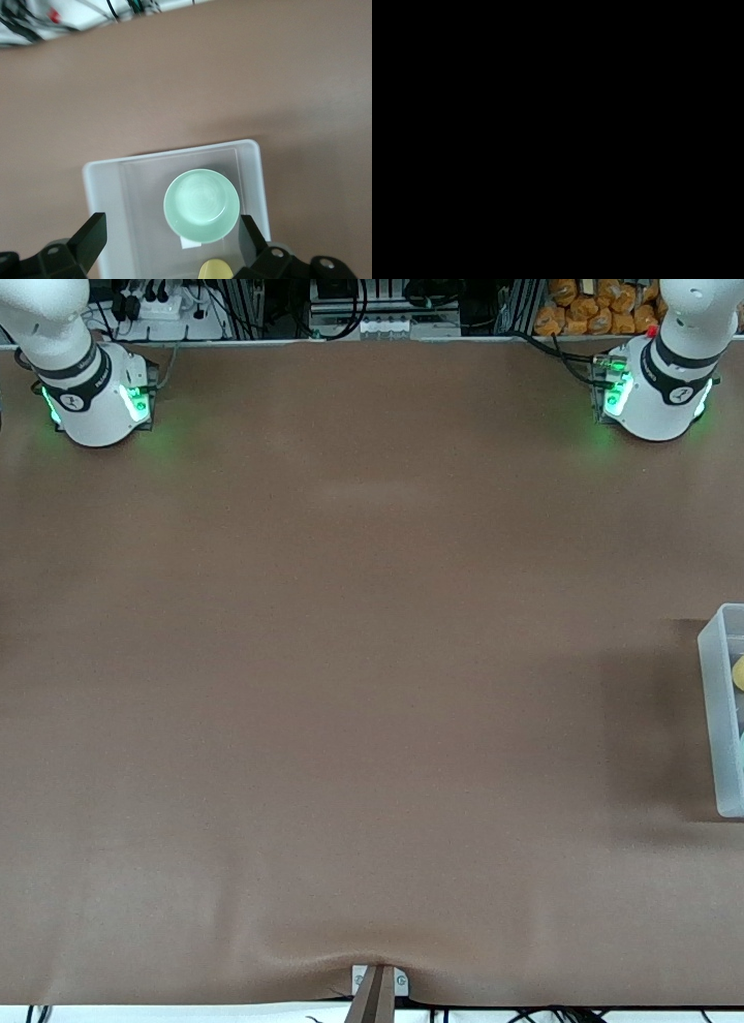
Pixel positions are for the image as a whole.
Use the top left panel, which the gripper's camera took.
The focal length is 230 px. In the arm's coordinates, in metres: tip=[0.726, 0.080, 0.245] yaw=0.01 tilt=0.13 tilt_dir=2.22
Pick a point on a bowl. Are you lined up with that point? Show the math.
Bowl: at (201, 205)
Going straight down, the gripper lands at: (193, 179)
Offset right in the picture ≈ 0.014 m
Offset up in the picture ≈ -0.046 m
Picture right, in the arm's axes = (cos(yaw), sin(yaw)) = (cos(0.01), sin(0.01)) = (1.000, 0.010)
Picture up, in the arm's axes = (-sin(yaw), cos(yaw)) = (-0.010, 1.000)
Move = offset right × picture right + offset up × picture up = 0.014 × (1.000, 0.010) + (-0.046) × (-0.010, 1.000) = (0.014, -0.046) m
New position = tip + move = (0.726, 0.080) + (0.014, -0.046) = (0.740, 0.034) m
Length of the move = √(0.014² + (-0.046)²) = 0.048 m
Lined up (within 0.02 m)? 0.048 ≥ 0.02, so no
